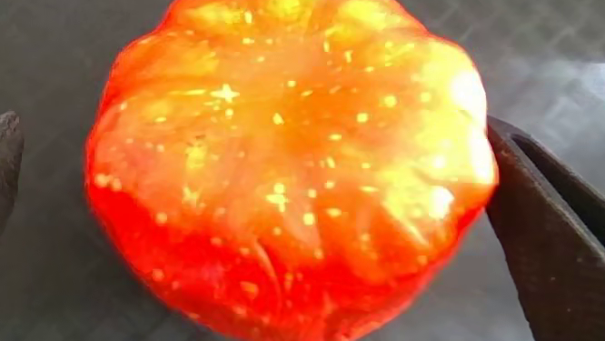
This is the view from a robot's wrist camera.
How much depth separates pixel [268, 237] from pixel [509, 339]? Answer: 70 mm
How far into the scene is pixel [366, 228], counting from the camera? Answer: 99 mm
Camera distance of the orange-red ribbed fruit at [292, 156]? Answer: 101 mm
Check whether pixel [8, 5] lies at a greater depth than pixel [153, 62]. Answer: Yes
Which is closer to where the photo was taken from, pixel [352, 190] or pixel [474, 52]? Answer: Pixel [352, 190]
